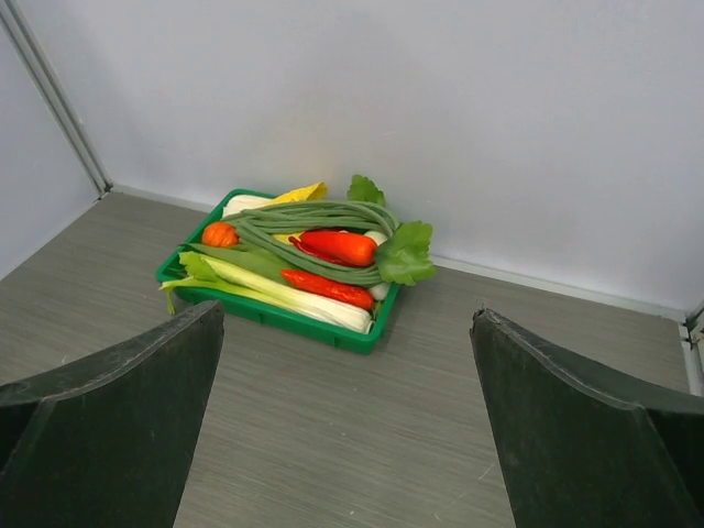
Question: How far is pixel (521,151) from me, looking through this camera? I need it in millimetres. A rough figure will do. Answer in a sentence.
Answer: By my estimate, pixel (521,151) is 592 millimetres from the camera.

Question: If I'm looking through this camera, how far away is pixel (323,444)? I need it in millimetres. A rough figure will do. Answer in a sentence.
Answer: Relative to the camera, pixel (323,444) sits at a depth of 539 millimetres.

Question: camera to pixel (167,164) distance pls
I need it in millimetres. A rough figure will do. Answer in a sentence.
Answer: In this image, the depth of pixel (167,164) is roughly 873 millimetres.

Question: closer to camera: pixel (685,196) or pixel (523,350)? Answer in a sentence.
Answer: Of pixel (685,196) and pixel (523,350), the camera is closer to pixel (523,350).

